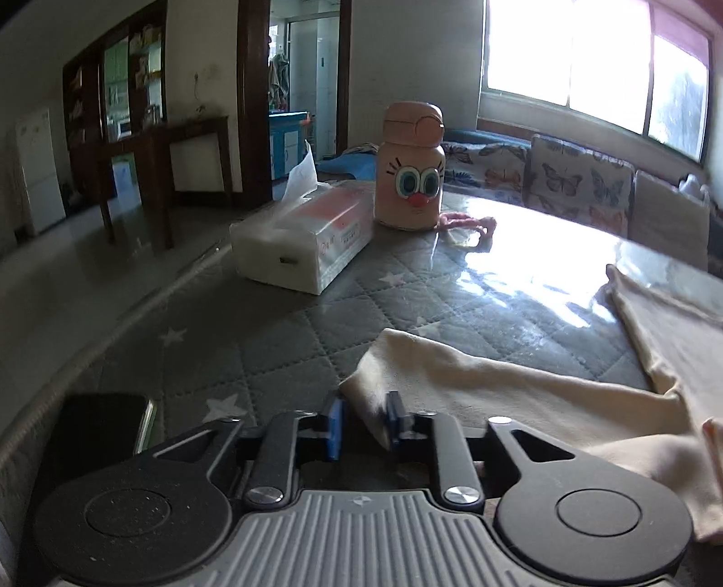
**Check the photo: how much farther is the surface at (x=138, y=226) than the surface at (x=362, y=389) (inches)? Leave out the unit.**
86.1

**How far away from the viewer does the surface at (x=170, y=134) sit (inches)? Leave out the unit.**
74.3

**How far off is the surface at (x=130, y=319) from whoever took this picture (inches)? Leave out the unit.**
9.0

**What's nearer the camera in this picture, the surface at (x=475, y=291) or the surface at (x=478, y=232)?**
surface at (x=475, y=291)

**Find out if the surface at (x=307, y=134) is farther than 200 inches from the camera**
no

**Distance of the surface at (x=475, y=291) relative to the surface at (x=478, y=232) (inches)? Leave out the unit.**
5.7

